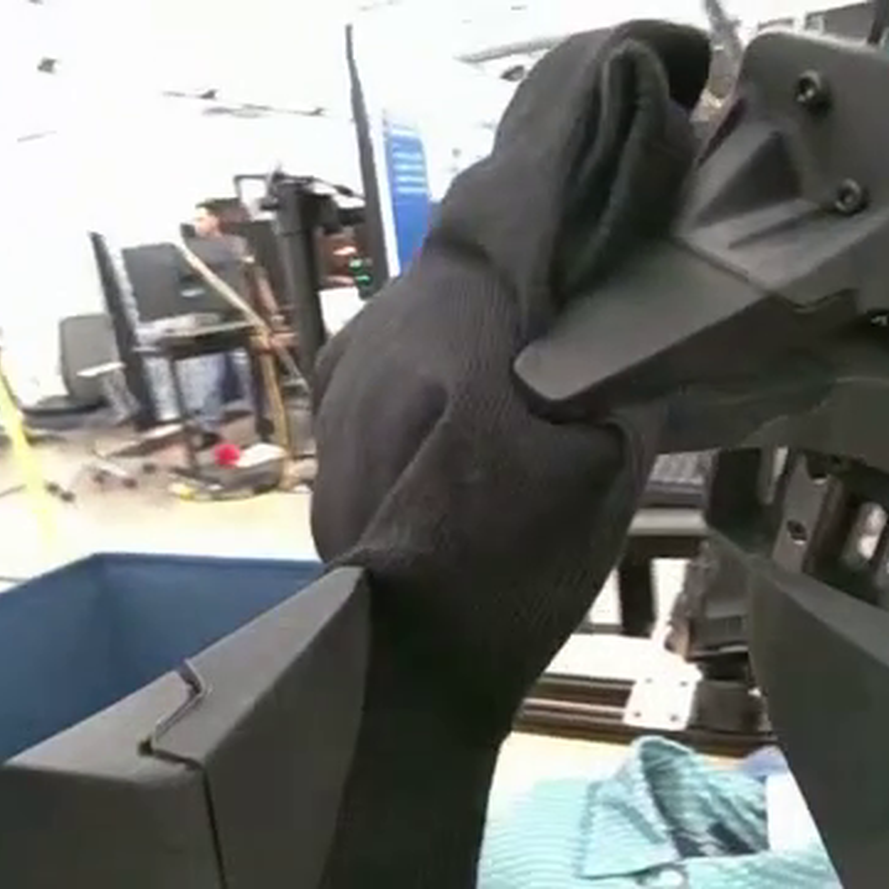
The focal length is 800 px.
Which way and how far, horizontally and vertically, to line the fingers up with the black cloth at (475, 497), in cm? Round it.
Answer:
left: 1 centimetre, then up: 1 centimetre
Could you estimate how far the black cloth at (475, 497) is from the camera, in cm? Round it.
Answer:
12 centimetres
